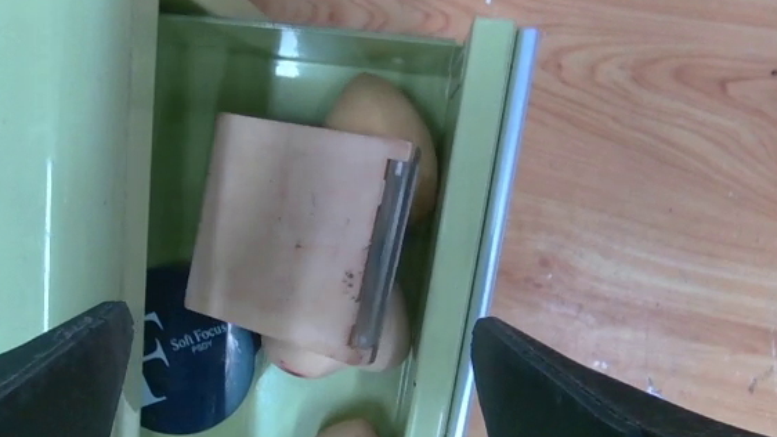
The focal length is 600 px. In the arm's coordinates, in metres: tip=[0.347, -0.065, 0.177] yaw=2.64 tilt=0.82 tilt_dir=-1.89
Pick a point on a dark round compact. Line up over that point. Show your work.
Dark round compact: at (188, 376)
Going straight down, the gripper lands at: (323, 303)
Offset right in the image: about -0.052 m
Offset up in the image: about -0.032 m
Image right, in the arm's axes = (cos(yaw), sin(yaw)) = (cos(2.64), sin(2.64)) = (-0.877, 0.481)
Image up, in the arm's axes = (-sin(yaw), cos(yaw)) = (-0.481, -0.877)
Move = offset right * image right + offset up * image up = -0.052 * (-0.877, 0.481) + (-0.032) * (-0.481, -0.877) = (0.061, 0.003) m
Target = tip + move = (0.347, -0.065) + (0.061, 0.003) = (0.408, -0.062) m
Length of the move = sqrt(0.061^2 + 0.003^2) = 0.061 m
Already lined up (within 0.02 m)? 0.061 >= 0.02, so no
